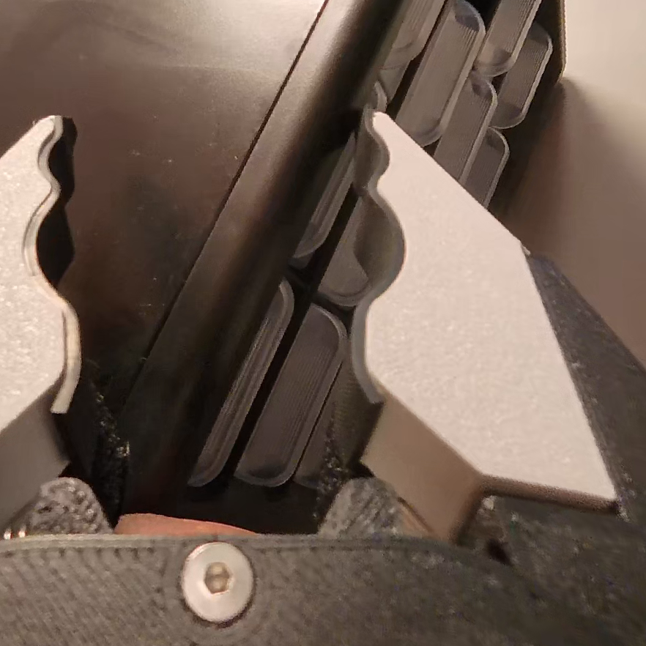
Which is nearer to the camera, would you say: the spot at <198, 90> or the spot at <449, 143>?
The spot at <198, 90> is the nearer one.
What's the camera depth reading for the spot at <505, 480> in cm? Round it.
7 centimeters from the camera.
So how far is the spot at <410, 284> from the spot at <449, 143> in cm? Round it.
Just about 17 centimeters.
